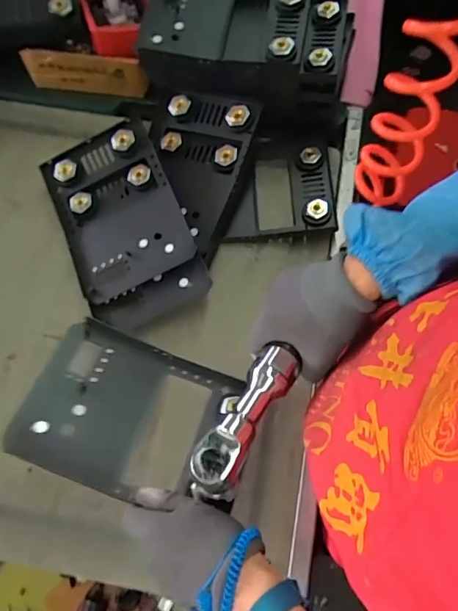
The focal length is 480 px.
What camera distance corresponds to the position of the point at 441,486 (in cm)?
23.6

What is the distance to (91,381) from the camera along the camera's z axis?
1.570 ft

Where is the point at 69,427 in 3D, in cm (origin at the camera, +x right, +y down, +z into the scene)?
(-14.9, 11.4, 44.9)

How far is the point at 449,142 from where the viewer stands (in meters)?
1.041

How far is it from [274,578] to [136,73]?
0.660 metres

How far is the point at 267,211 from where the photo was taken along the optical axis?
65.7 centimetres

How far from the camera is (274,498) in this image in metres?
0.526

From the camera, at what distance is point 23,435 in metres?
0.433

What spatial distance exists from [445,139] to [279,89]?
0.600 metres

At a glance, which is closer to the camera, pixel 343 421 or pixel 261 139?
pixel 343 421

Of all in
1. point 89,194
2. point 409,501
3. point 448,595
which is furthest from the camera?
point 89,194

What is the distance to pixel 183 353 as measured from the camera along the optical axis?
601mm

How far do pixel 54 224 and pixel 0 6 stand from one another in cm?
29.9

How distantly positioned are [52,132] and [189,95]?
0.213 metres

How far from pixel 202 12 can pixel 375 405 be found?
0.589 m

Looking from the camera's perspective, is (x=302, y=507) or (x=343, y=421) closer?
(x=343, y=421)

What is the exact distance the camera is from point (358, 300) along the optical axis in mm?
398

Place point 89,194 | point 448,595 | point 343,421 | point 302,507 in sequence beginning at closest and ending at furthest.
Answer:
point 448,595
point 343,421
point 302,507
point 89,194

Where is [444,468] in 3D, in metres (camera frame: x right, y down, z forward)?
(0.106, 0.081, 0.237)

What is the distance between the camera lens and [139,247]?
601 mm

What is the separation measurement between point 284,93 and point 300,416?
402 mm

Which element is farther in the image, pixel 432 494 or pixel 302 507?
pixel 302 507

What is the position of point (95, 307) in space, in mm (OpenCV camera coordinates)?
(-163, 2, 586)
